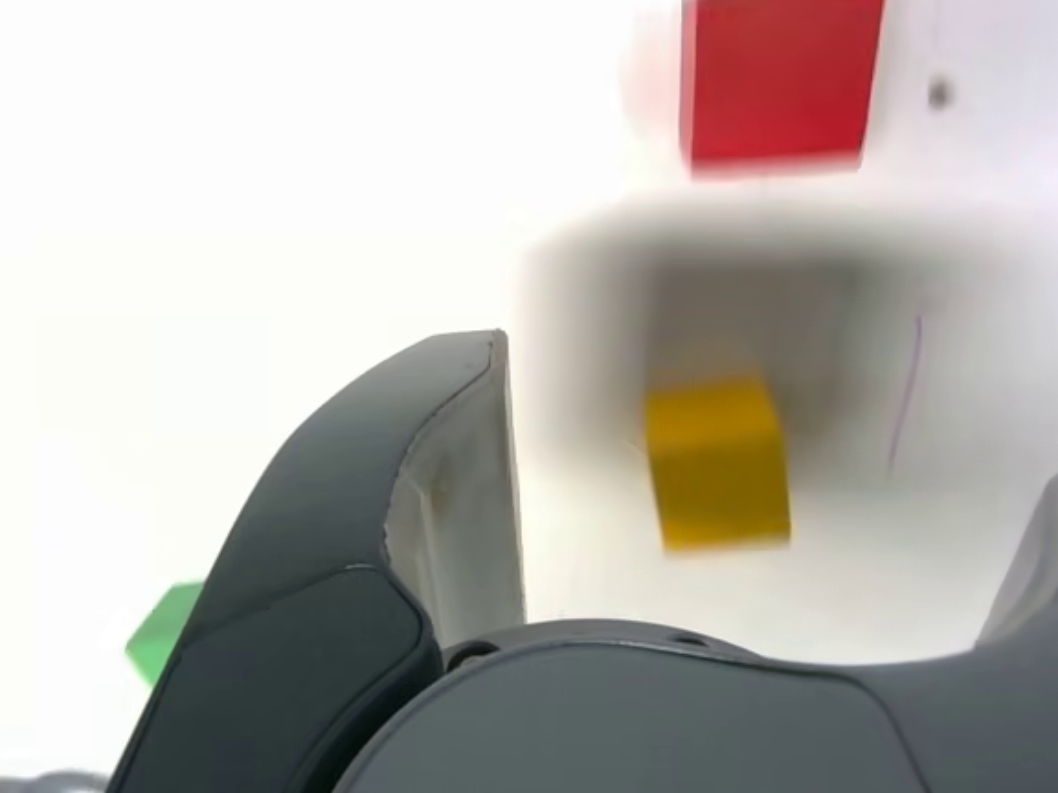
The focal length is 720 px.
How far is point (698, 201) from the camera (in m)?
0.220
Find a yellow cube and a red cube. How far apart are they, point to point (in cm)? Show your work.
Yellow cube: at (715, 461), depth ≈ 21.9 cm
Red cube: at (779, 74), depth ≈ 16.6 cm
Offset across the image ≈ 9.5 cm
Depth offset = 21.9 − 16.6 = 5.3 cm
Distance = √(offset across the image² + depth offset²) = √(9.5² + 5.3²) = 10.9 cm
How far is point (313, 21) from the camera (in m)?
0.210
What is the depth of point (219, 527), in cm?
31.2
